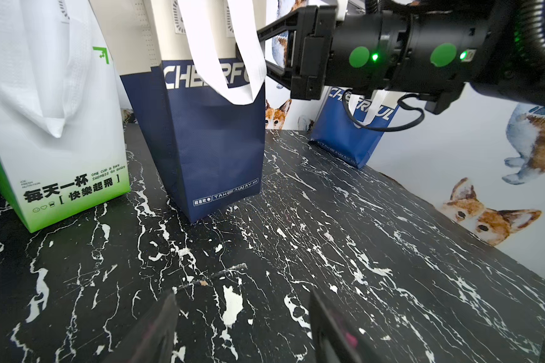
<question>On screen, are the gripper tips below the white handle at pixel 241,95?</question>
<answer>Yes</answer>
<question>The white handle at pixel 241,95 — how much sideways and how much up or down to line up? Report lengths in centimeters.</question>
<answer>Left: 0.3 centimetres, up: 6.8 centimetres</answer>
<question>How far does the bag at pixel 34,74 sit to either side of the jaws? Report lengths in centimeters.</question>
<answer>Left: 17.8 centimetres</answer>
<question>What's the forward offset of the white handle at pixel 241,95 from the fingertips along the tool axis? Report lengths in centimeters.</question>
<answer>Approx. 14.5 centimetres</answer>
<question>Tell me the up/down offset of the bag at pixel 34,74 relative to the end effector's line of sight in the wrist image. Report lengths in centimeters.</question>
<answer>Up: 8.5 centimetres</answer>
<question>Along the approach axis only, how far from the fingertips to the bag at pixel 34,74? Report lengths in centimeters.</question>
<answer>Approx. 13.3 centimetres</answer>
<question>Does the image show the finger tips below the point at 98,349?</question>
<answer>No</answer>
